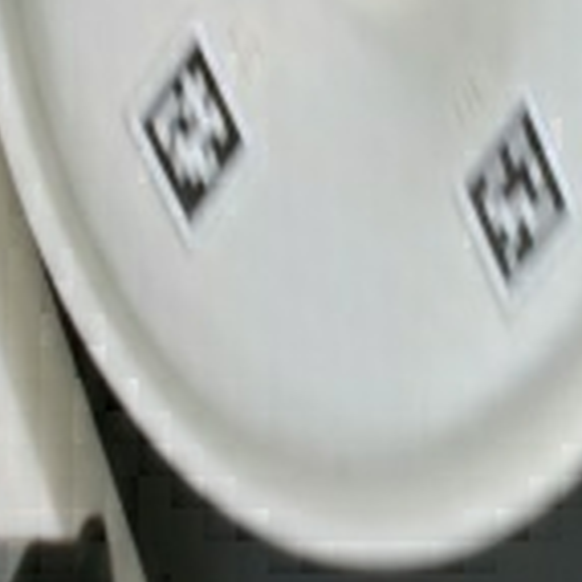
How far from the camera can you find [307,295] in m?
0.18

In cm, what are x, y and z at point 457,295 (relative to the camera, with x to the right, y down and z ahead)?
(4.6, 0.1, 17.5)

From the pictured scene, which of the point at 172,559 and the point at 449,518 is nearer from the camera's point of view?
the point at 449,518

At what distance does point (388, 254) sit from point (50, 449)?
92mm

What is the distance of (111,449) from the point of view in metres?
0.19

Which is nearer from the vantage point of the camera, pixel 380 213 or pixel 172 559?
pixel 380 213

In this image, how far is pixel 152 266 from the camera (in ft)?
0.58

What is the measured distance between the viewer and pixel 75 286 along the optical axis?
0.17 meters

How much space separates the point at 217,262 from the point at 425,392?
61mm

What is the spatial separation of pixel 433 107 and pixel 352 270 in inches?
1.30

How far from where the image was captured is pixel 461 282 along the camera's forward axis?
0.17 meters

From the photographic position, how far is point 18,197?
0.18 m

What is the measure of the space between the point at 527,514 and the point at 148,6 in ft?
0.41

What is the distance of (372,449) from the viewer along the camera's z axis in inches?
7.19

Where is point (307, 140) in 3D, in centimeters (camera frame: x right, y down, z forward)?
(0.4, -2.3, 17.1)

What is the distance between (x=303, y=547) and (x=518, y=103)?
0.09 meters

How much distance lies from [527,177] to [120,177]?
0.358 ft

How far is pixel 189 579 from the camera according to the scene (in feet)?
0.64

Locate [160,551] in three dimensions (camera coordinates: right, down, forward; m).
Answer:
(-0.038, 0.043, 0.196)

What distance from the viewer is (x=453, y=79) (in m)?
0.17

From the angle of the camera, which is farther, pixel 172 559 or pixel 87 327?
pixel 172 559
